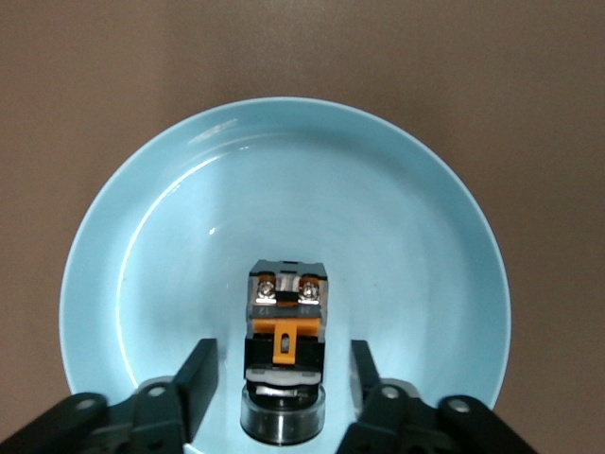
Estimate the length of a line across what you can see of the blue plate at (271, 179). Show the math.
True size ≈ 18.0 cm
Edge pixels: (64, 276), (505, 276)
Size in the image = 505 − 64 = 441 px
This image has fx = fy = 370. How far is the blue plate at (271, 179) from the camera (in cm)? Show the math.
Distance = focal length × true size ÷ size in the image = 370 × 18.0 ÷ 441 = 15.1 cm
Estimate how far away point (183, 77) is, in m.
0.17
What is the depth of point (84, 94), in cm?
16.6
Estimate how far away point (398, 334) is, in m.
0.17
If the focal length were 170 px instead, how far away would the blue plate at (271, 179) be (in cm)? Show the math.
Distance = focal length × true size ÷ size in the image = 170 × 18.0 ÷ 441 = 6.9 cm
